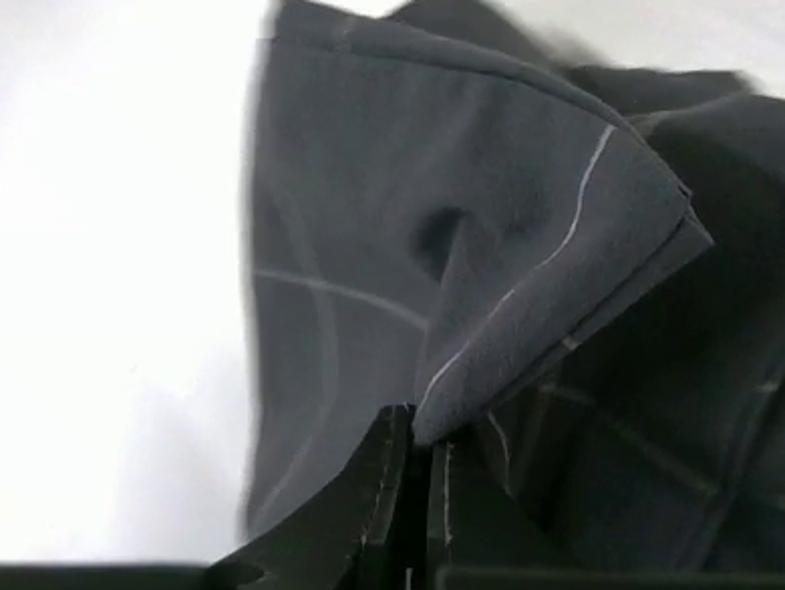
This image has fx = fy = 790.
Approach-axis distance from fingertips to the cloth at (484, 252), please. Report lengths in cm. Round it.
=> 3 centimetres.
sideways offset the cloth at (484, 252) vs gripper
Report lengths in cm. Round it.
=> Right 1 centimetre.
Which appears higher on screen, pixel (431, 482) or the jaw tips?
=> The jaw tips are higher in the image.
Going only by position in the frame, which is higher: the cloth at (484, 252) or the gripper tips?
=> In the frame, the cloth at (484, 252) appears higher than the gripper tips.
